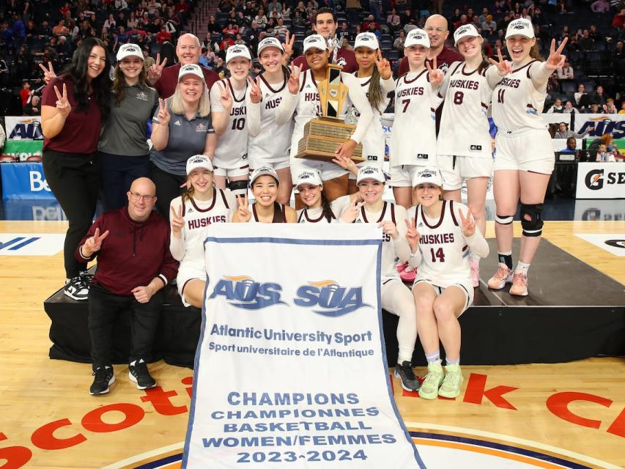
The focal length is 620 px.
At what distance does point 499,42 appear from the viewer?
17.3 meters

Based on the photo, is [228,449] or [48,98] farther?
[48,98]

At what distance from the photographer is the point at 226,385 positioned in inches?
137

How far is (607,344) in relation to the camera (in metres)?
4.56

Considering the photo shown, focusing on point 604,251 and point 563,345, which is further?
point 604,251

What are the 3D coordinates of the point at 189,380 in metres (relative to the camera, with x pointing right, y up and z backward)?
(-0.84, -1.00, -4.18)

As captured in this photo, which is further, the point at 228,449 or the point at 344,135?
the point at 344,135

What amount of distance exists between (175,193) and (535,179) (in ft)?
8.95

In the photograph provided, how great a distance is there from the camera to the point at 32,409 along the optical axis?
3.72 m

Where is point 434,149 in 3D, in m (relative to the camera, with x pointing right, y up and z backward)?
(0.92, 0.64, -4.67)

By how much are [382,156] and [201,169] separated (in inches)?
59.6

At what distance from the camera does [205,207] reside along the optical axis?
434 centimetres

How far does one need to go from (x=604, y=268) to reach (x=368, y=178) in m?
3.88

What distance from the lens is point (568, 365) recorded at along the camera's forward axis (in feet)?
14.7

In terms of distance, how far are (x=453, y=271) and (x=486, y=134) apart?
115 centimetres

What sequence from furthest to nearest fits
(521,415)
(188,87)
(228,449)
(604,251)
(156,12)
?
(156,12)
(604,251)
(188,87)
(521,415)
(228,449)

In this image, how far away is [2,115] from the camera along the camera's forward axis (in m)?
14.5

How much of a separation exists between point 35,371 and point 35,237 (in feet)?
15.3

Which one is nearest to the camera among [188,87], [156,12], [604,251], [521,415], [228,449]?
[228,449]

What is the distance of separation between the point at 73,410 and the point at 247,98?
241cm

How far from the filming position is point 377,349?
3715 mm

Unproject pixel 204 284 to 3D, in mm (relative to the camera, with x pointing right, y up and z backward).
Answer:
(-739, -342, -4175)

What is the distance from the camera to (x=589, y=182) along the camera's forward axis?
12.1 metres
